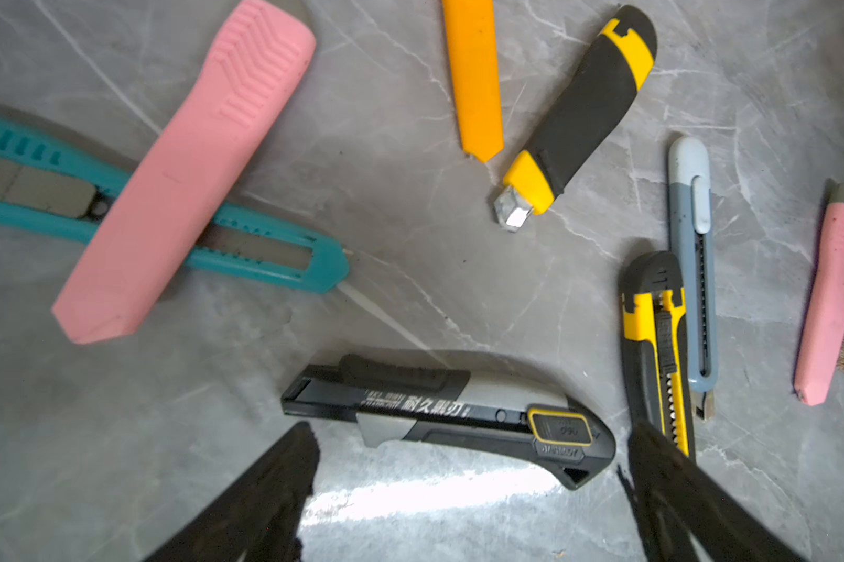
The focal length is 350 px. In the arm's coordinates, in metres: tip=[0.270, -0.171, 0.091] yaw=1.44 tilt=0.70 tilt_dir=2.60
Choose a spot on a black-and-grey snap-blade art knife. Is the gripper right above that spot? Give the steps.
Black-and-grey snap-blade art knife: pixel (444, 412)
Going straight down, the gripper lands at: (424, 390)
Gap right in the image ≈ 0.011 m
Gap up in the image ≈ -0.012 m
Image right, in the arm's axes = (cos(yaw), sin(yaw)) = (cos(1.44), sin(1.44)) = (0.130, 0.991)
Image up, in the arm's axes = (-sin(yaw), cos(yaw)) = (-0.991, 0.130)
Move = gap right × image right + gap up × image up = 0.011 × (0.130, 0.991) + (-0.012) × (-0.991, 0.130) = (0.013, 0.009) m
New position = tip + move = (0.270, -0.171) + (0.013, 0.009) = (0.283, -0.162) m
Distance to move = √(0.013² + 0.009²) = 0.016 m
Lined up (within 0.02 m)? 0.016 < 0.02, so yes
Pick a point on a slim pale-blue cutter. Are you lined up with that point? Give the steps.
Slim pale-blue cutter: pixel (694, 260)
Going straight down, the gripper lands at: (424, 390)
Gap right in the image ≈ 0.167 m
Gap up in the image ≈ 0.059 m
Image right, in the arm's axes = (cos(yaw), sin(yaw)) = (cos(1.44), sin(1.44)) = (0.130, 0.991)
Image up, in the arm's axes = (-sin(yaw), cos(yaw)) = (-0.991, 0.130)
Move = gap right × image right + gap up × image up = 0.167 × (0.130, 0.991) + 0.059 × (-0.991, 0.130) = (-0.037, 0.173) m
New position = tip + move = (0.270, -0.171) + (-0.037, 0.173) = (0.233, 0.002) m
Distance to move = √((-0.037)² + 0.173²) = 0.177 m
Lined up (within 0.02 m)? 0.177 ≥ 0.02, so no
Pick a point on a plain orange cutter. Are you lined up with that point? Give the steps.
Plain orange cutter: pixel (471, 42)
Going straight down, the gripper lands at: (424, 390)
Gap right in the image ≈ 0.023 m
Gap up in the image ≈ 0.163 m
Image right, in the arm's axes = (cos(yaw), sin(yaw)) = (cos(1.44), sin(1.44)) = (0.130, 0.991)
Image up, in the arm's axes = (-sin(yaw), cos(yaw)) = (-0.991, 0.130)
Move = gap right × image right + gap up × image up = 0.023 × (0.130, 0.991) + 0.163 × (-0.991, 0.130) = (-0.159, 0.044) m
New position = tip + move = (0.270, -0.171) + (-0.159, 0.044) = (0.111, -0.127) m
Distance to move = √((-0.159)² + 0.044²) = 0.165 m
Lined up (within 0.02 m)? 0.165 ≥ 0.02, so no
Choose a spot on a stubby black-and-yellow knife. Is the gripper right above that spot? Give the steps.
Stubby black-and-yellow knife: pixel (585, 112)
Going straight down, the gripper lands at: (424, 390)
Gap right in the image ≈ 0.089 m
Gap up in the image ≈ 0.135 m
Image right, in the arm's axes = (cos(yaw), sin(yaw)) = (cos(1.44), sin(1.44)) = (0.130, 0.991)
Image up, in the arm's axes = (-sin(yaw), cos(yaw)) = (-0.991, 0.130)
Move = gap right × image right + gap up × image up = 0.089 × (0.130, 0.991) + 0.135 × (-0.991, 0.130) = (-0.122, 0.106) m
New position = tip + move = (0.270, -0.171) + (-0.122, 0.106) = (0.148, -0.065) m
Distance to move = √((-0.122)² + 0.106²) = 0.162 m
Lined up (within 0.02 m)? 0.162 ≥ 0.02, so no
